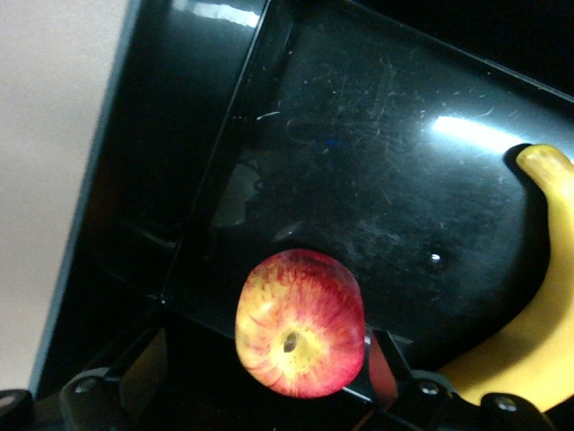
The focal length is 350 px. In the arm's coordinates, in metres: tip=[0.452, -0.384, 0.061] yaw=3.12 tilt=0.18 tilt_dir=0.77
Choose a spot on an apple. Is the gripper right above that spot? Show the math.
Apple: at (300, 323)
Where the gripper would land: (267, 350)
Error right in the image ≈ 0.017 m
Error up in the image ≈ 0.016 m
Image right, in the arm's axes = (cos(yaw), sin(yaw)) = (cos(3.12), sin(3.12)) = (-1.000, 0.022)
Image up, in the arm's axes = (-sin(yaw), cos(yaw)) = (-0.022, -1.000)
Move = error right × image right + error up × image up = 0.017 × (-1.000, 0.022) + 0.016 × (-0.022, -1.000) = (-0.017, -0.016) m
New position = tip + move = (0.452, -0.384) + (-0.017, -0.016) = (0.435, -0.400) m
Length of the move = √((-0.017)² + (-0.016)²) = 0.023 m
Lined up (within 0.02 m)? 0.023 ≥ 0.02, so no
